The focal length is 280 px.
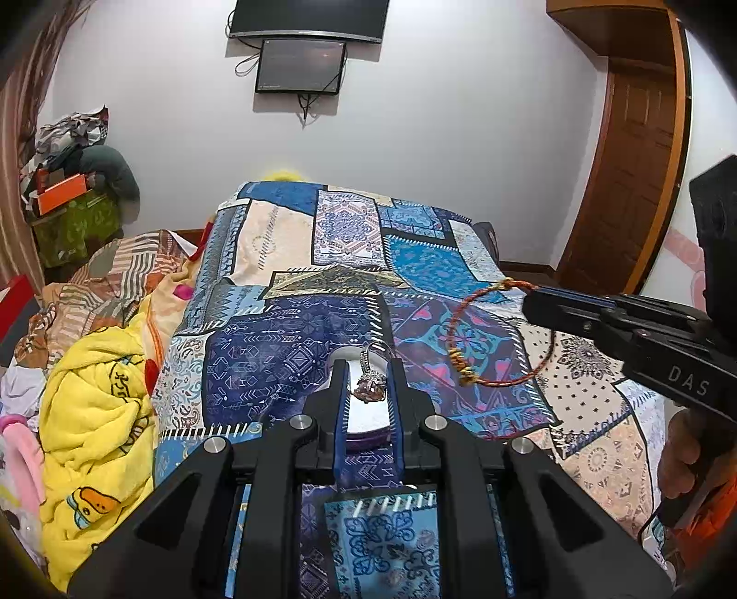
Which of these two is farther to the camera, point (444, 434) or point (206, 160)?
point (206, 160)

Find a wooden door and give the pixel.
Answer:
(640, 175)

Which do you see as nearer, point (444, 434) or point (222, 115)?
point (444, 434)

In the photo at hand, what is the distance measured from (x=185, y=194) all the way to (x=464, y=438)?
1.639m

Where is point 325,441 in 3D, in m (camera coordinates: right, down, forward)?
(-0.013, 0.042, 0.074)

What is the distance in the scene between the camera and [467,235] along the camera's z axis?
81.9cm

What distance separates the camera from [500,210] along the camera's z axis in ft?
5.501

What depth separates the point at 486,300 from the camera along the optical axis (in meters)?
0.564

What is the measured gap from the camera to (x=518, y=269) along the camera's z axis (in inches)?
79.29

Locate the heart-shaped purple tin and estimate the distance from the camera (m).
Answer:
[366,422], 0.222 m

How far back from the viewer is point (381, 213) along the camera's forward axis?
76.4cm

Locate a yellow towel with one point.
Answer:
[97,415]

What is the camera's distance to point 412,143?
133.6cm

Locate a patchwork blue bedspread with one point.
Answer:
(350, 258)

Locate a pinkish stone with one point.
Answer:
(369,385)

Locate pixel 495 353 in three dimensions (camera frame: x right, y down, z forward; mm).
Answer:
(162, 72, 335)

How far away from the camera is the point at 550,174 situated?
1.570 metres

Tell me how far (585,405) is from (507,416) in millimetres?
119

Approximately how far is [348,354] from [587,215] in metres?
2.229

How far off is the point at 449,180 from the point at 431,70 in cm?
65.9

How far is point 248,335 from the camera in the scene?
291 millimetres

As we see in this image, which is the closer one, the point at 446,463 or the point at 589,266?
the point at 446,463
